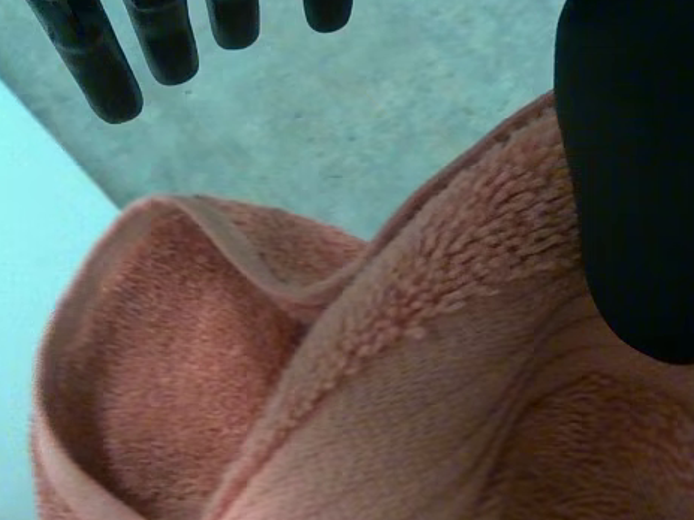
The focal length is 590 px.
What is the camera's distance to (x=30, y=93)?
51.2 centimetres

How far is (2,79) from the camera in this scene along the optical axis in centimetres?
50.8

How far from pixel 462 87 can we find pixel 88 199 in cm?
34.2

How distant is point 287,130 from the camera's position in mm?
517

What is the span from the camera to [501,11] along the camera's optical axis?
497 millimetres

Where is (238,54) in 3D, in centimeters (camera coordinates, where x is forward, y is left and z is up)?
(50.7, 9.5, 18.0)

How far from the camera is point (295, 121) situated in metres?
0.52

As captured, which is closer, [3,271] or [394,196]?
[3,271]

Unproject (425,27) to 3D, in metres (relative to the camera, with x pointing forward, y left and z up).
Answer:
(0.500, -0.068, 0.201)

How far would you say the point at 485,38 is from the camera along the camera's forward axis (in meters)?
0.50

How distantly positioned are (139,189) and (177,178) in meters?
0.04

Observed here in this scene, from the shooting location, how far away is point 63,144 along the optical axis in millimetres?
519

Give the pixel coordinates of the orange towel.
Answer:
[388, 447]

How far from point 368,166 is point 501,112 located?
12.6cm

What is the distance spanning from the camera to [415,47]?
0.50 m
